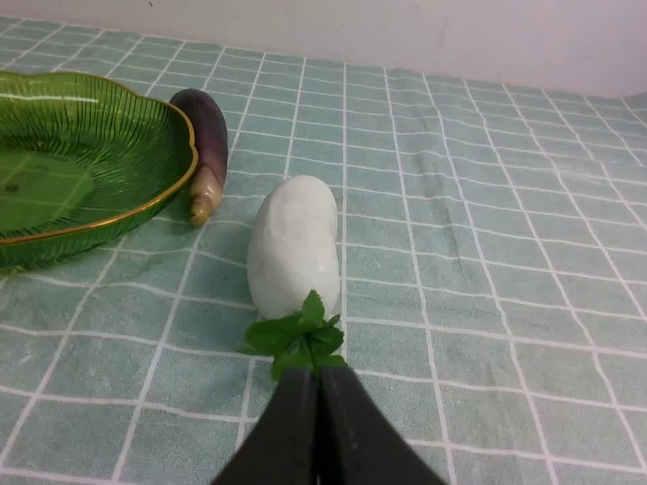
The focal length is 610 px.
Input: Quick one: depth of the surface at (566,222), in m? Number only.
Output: 0.492
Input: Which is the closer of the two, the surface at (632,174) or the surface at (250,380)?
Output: surface at (250,380)
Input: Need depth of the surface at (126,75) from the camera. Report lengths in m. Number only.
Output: 0.615
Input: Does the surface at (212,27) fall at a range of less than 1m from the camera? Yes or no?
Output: yes
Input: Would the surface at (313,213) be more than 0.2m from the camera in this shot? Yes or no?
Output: yes
